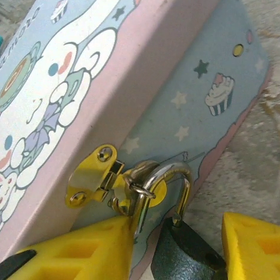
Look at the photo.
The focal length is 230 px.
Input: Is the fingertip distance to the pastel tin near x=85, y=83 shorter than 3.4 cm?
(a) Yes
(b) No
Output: b
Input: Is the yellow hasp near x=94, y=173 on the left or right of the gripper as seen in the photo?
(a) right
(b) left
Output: b
